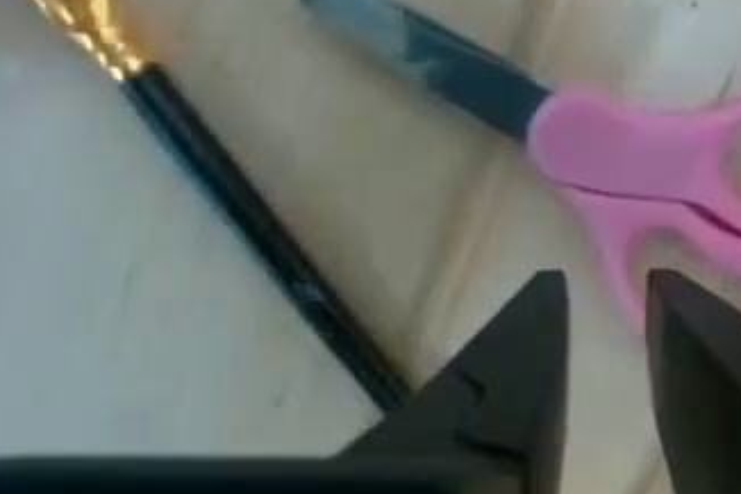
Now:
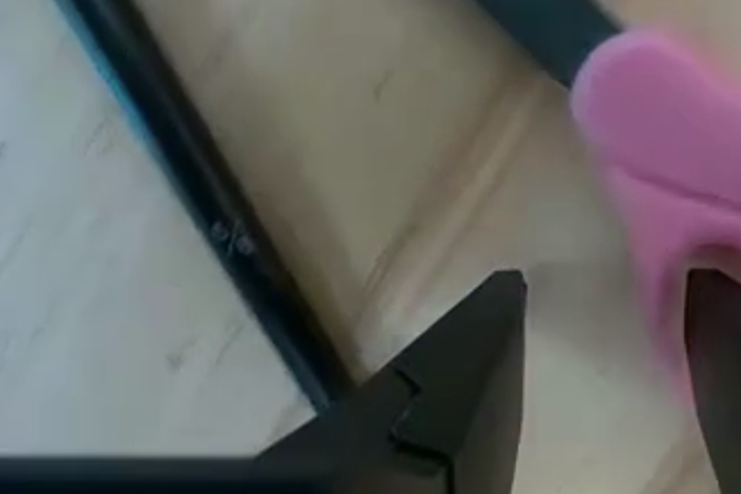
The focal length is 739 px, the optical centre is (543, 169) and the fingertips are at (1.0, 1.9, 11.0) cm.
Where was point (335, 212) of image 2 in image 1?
[377, 259]
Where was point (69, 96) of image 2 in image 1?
[176, 211]
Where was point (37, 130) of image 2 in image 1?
[159, 240]
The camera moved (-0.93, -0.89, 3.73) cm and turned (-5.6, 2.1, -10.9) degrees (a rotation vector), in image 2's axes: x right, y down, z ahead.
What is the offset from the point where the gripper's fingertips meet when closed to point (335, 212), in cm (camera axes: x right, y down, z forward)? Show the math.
Match in image 1: (377, 259)
Lens distortion: small
Corrected for the turn = (377, 259) rotated by (5.6, -2.1, 10.9) degrees = (342, 152)
Parallax in y = 152 - 212 = -60 px
Pixels from centre = 152 - 169 = -17 px
Depth = (focal length * move down - pixels from centre * move ahead) / parallax = (739 * (-0.89) - (-17) * 3.73) / (-60) = (-657.71 - (-63.41)) / (-60) = -594.3 / (-60) = 9.9 cm
Right of the camera = (x - centre x) * depth / focal length = (335 - 543) * 9.9 / 739 = -2.8 cm
Down from the camera = (y - centre y) * depth / focal length = (212 - 169) * 9.9 / 739 = 0.6 cm
From the fingertips = (right, down, depth) - fingertips = (-2.8, 0.6, 9.9) - (1.0, 1.9, 11.0) = (-3.8, -1.3, -1.1) cm
Would closing now pinch that exact spot? maybe
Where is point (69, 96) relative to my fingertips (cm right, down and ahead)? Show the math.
Match in image 1: (176, 211)
Lens distortion: small
Corrected for the turn = (176, 211) rotated by (5.6, -2.1, 10.9) degrees = (146, 65)
Parallax in x = 146 - 69 = 77 px
Pixels from centre = 146 - 543 = -397 px
Depth = (focal length * move right - pixels from centre * move ahead) / parallax = (739 * (-0.93) - (-397) * 3.73) / 77 = (-687.27 - (-1480.81)) / 77 = 793.54 / 77 = 10.3 cm
Right of the camera = (x - centre x) * depth / focal length = (69 - 543) * 10.3 / 739 = -6.6 cm
Down from the camera = (y - centre y) * depth / focal length = (96 - 169) * 10.3 / 739 = -1.0 cm
From the fingertips = (right, down, depth) - fingertips = (-6.6, -1.0, 10.3) - (1.0, 1.9, 11.0) = (-7.6, -2.9, -0.7) cm
Would closing now pinch that exact spot? no
